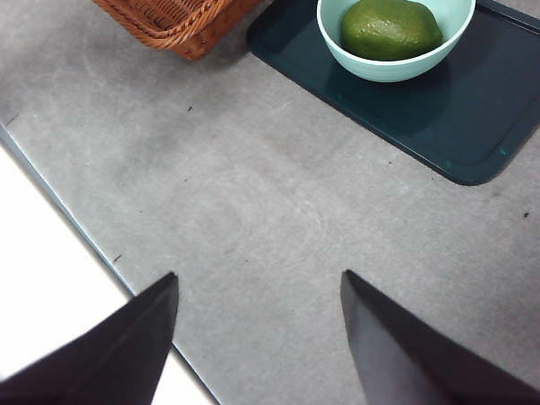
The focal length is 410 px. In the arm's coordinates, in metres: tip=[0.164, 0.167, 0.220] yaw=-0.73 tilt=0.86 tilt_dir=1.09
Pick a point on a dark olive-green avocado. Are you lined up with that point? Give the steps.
Dark olive-green avocado: at (390, 28)
Going straight down, the gripper lands at: (330, 345)
Gap right in the picture ~ 0.069 m
Gap up in the picture ~ 0.228 m
Picture right, in the arm's axes = (cos(yaw), sin(yaw)) = (cos(-0.73), sin(-0.73)) = (0.745, -0.667)
Picture up, in the arm's axes = (-sin(yaw), cos(yaw)) = (0.667, 0.745)
Move = gap right * picture right + gap up * picture up = 0.069 * (0.745, -0.667) + 0.228 * (0.667, 0.745) = (0.203, 0.124) m
New position = tip + move = (0.164, 0.167) + (0.203, 0.124) = (0.367, 0.291) m
Length of the move = sqrt(0.203**2 + 0.124**2) = 0.238 m
Lined up (within 0.02 m)? 0.238 >= 0.02, so no
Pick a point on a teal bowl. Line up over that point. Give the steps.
Teal bowl: at (395, 69)
Going straight down, the gripper lands at: (330, 345)
Gap right in the picture ~ 0.068 m
Gap up in the picture ~ 0.190 m
Picture right, in the arm's axes = (cos(yaw), sin(yaw)) = (cos(-0.73), sin(-0.73)) = (0.745, -0.667)
Picture up, in the arm's axes = (-sin(yaw), cos(yaw)) = (0.667, 0.745)
Move = gap right * picture right + gap up * picture up = 0.068 * (0.745, -0.667) + 0.190 * (0.667, 0.745) = (0.177, 0.096) m
New position = tip + move = (0.164, 0.167) + (0.177, 0.096) = (0.341, 0.263) m
Length of the move = sqrt(0.177**2 + 0.096**2) = 0.201 m
Already lined up (within 0.02 m)? 0.201 >= 0.02, so no
